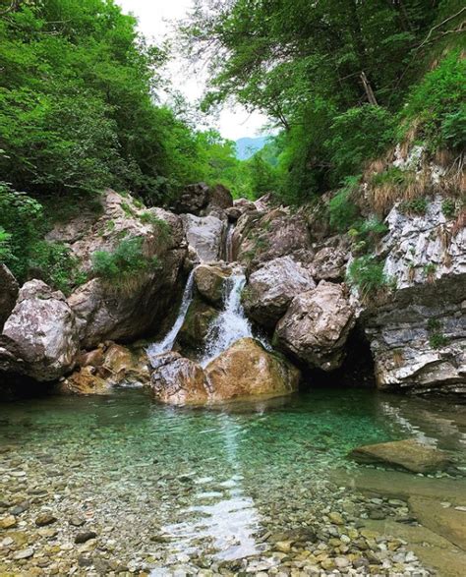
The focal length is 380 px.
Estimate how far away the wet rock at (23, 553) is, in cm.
320.9
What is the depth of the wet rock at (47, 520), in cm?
373.8
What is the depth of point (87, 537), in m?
3.47
